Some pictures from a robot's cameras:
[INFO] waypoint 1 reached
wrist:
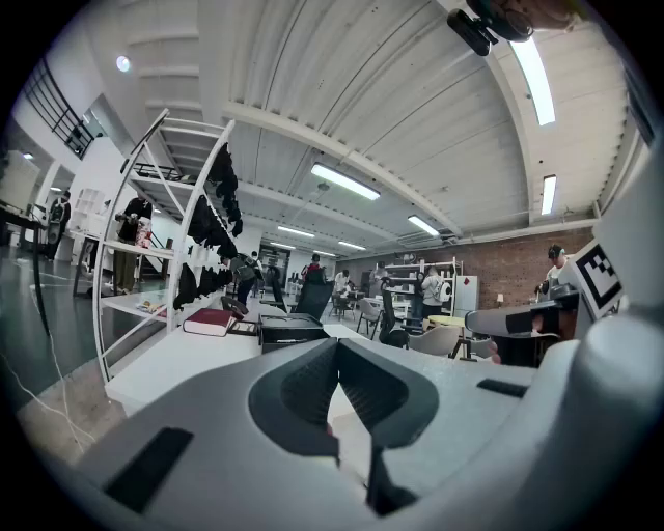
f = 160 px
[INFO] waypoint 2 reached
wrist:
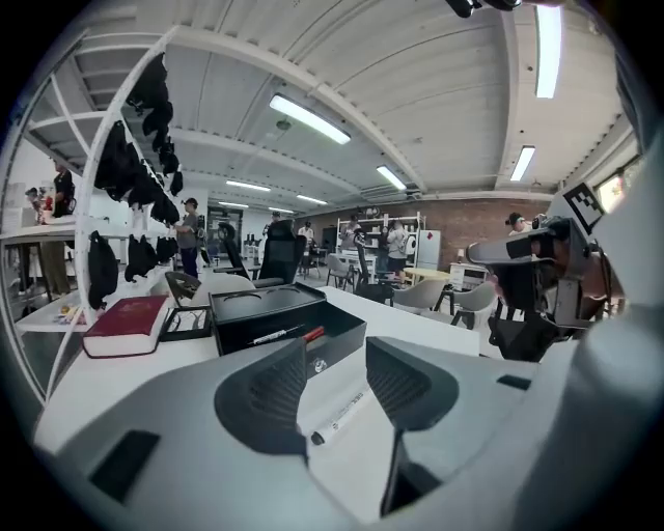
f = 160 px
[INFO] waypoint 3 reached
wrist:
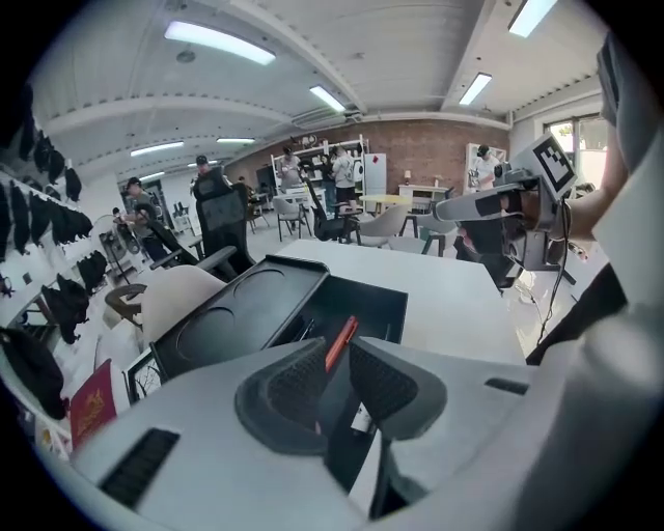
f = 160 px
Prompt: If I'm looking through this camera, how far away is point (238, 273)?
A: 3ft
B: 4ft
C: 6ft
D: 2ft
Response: A

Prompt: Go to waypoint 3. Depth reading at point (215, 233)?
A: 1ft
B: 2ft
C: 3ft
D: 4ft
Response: C

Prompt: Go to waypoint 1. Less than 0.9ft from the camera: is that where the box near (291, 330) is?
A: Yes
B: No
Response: B

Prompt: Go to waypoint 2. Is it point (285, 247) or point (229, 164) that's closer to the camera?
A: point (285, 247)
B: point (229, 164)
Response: A

